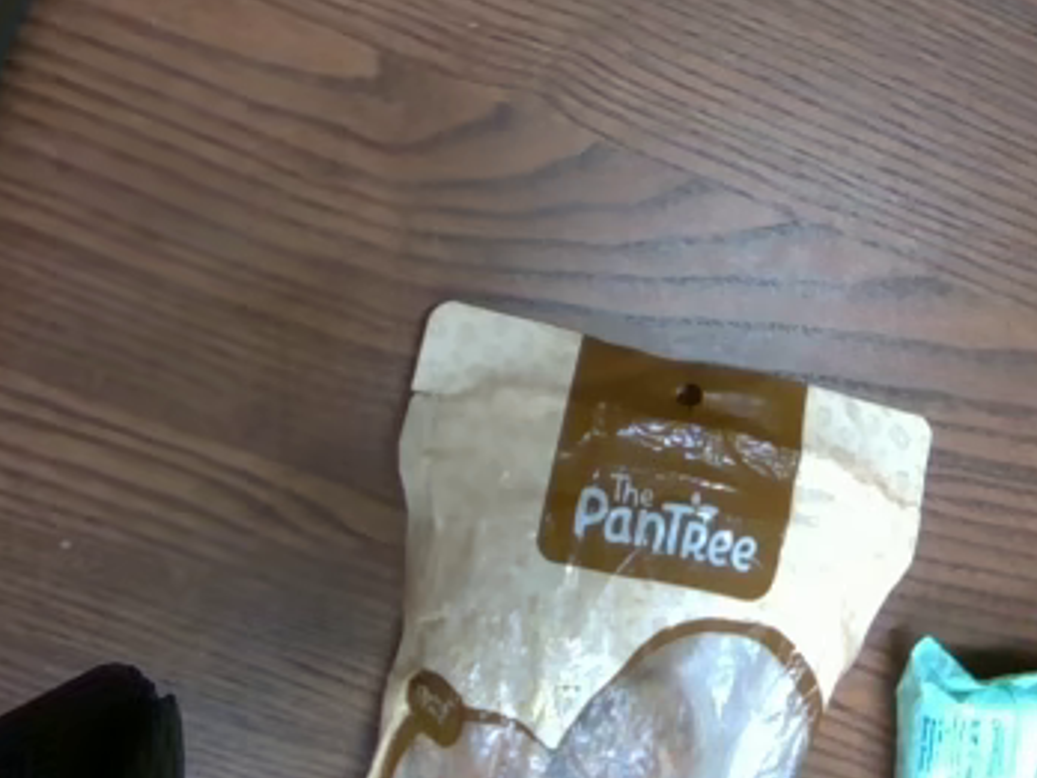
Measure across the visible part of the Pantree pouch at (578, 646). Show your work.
Real span ≈ 12.7 cm
Endpoints: (407, 614), (829, 694)
Span in pixels = √((829 - 407)² + (694 - 614)²) = 430 px
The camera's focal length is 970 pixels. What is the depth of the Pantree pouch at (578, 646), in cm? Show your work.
Depth = focal length · real span / span in pixels = 970 · 12.7 / 430 = 28.6 cm
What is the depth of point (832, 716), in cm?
31.3
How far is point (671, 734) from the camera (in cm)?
27.4
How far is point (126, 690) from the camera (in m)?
0.089
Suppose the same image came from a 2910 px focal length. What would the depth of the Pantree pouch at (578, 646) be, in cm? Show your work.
Depth = focal length · real span / span in pixels = 2910 · 12.7 / 430 = 85.9 cm
